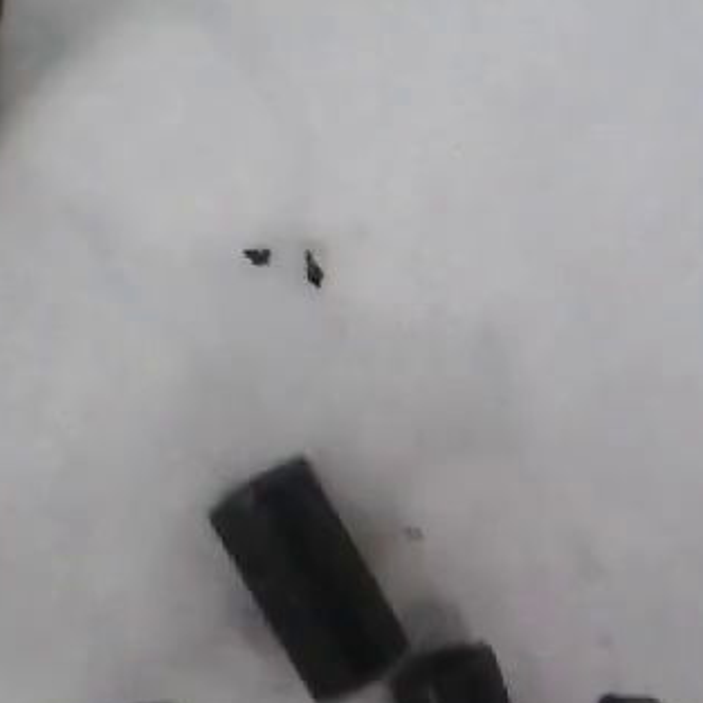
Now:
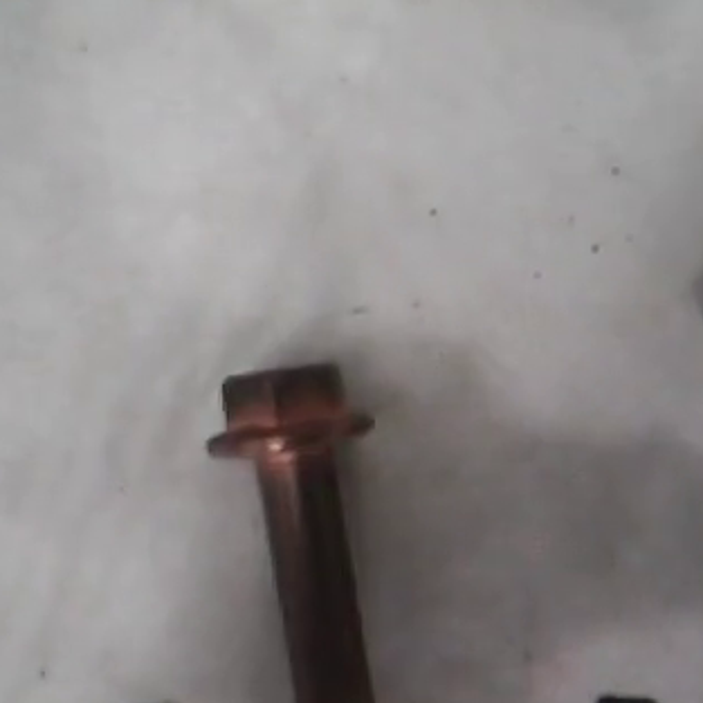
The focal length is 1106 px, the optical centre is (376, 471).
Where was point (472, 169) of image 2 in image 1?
out of view
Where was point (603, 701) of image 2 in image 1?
on the gripper
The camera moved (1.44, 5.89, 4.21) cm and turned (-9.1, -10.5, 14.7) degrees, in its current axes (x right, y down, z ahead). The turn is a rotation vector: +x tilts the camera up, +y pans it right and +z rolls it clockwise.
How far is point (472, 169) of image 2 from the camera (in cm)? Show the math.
Match in image 1: out of view, so can't triangulate
Depth ≈ 14.2 cm
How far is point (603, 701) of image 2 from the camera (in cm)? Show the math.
Match in image 1: it moves with the camera, so can't triangulate
Depth ≈ 11.4 cm
